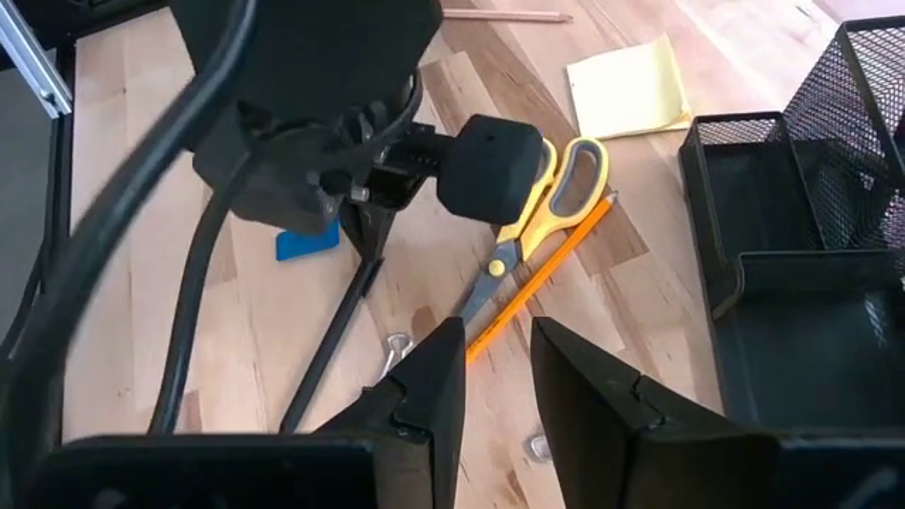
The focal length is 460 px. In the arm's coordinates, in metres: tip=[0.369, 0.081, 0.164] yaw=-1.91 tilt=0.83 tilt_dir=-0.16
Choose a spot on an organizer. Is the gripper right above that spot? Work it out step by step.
Organizer: pixel (793, 171)
Going straight down, the gripper lands at: (538, 418)
Error right in the image ≈ 0.162 m
Error up in the image ≈ 0.135 m
Image right, in the arm's axes = (cos(yaw), sin(yaw)) = (cos(-1.91), sin(-1.91)) = (-0.333, -0.943)
Image up, in the arm's axes = (-sin(yaw), cos(yaw)) = (0.943, -0.333)
Move = error right × image right + error up × image up = 0.162 × (-0.333, -0.943) + 0.135 × (0.943, -0.333) = (0.073, -0.198) m
New position = tip + move = (0.369, 0.081) + (0.073, -0.198) = (0.442, -0.117) m
Length of the move = √(0.073² + (-0.198)²) = 0.211 m
Lined up (within 0.02 m)? 0.211 ≥ 0.02, so no
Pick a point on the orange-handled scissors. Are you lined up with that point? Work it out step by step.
Orange-handled scissors: pixel (519, 238)
Going straight down, the gripper lands at: (538, 418)
Error right in the image ≈ -0.004 m
Error up in the image ≈ 0.111 m
Image right, in the arm's axes = (cos(yaw), sin(yaw)) = (cos(-1.91), sin(-1.91)) = (-0.333, -0.943)
Image up, in the arm's axes = (-sin(yaw), cos(yaw)) = (0.943, -0.333)
Move = error right × image right + error up × image up = -0.004 × (-0.333, -0.943) + 0.111 × (0.943, -0.333) = (0.106, -0.033) m
New position = tip + move = (0.369, 0.081) + (0.106, -0.033) = (0.475, 0.048) m
Length of the move = √(0.106² + (-0.033)²) = 0.111 m
Lined up (within 0.02 m)? 0.111 ≥ 0.02, so no
